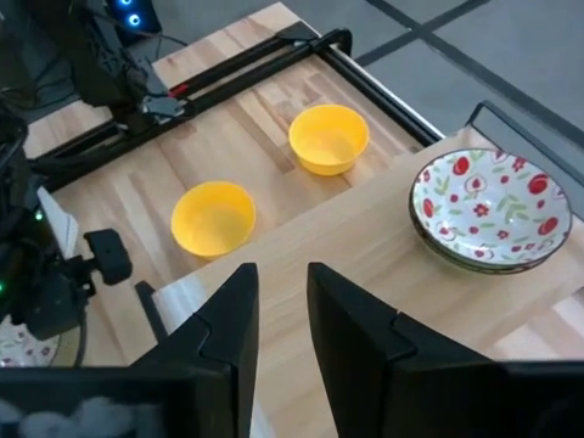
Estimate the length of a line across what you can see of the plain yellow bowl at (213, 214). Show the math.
Actual span ~ 12.0 cm
Opposite edges: (174, 238), (250, 200)
Apparent span = sqrt((250 - 174)**2 + (238 - 200)**2) = 85 px
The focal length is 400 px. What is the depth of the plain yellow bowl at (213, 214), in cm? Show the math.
Distance from the camera = focal length * actual span / apparent span = 400 * 12.0 / 85 = 56.5 cm
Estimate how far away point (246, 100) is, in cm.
72.2
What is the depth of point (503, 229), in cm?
34.7
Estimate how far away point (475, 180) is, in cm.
36.1
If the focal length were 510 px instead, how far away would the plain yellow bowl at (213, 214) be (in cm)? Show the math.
Distance from the camera = focal length * actual span / apparent span = 510 * 12.0 / 85 = 72.0 cm
